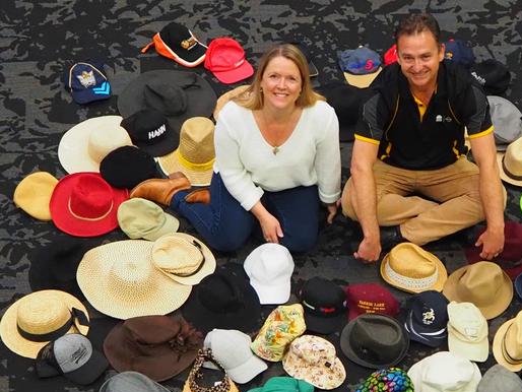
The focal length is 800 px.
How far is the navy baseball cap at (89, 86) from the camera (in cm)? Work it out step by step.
Opposite edges: (66, 85), (111, 85)
Actual span ≈ 22.6 cm
Span in pixels = 111 - 66 = 45 px
Distance from the camera = focal length * actual span / span in pixels = 800 * 22.6 / 45 = 401.8 cm
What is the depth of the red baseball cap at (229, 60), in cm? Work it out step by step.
Opposite edges: (204, 66), (253, 66)
Actual span ≈ 26.3 cm
Span in pixels = 253 - 204 = 49 px
Distance from the camera = focal length * actual span / span in pixels = 800 * 26.3 / 49 = 429.4 cm
